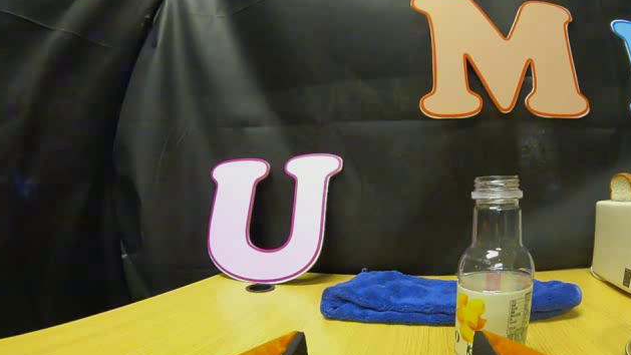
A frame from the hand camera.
In terms of distance to the camera, which is greater: the towel at (443, 298) or the spot at pixel (298, 299)? Answer: The spot at pixel (298, 299).
I need to know if the spot at pixel (232, 146) is closer than 0.5 meters to the camera. Answer: No.
Give the depth of the spot at pixel (222, 285) relative to the camera. Answer: Approx. 0.569 meters.
Estimate the true distance between the spot at pixel (478, 72) and the towel at (443, 298). Answer: Approx. 0.458 meters.
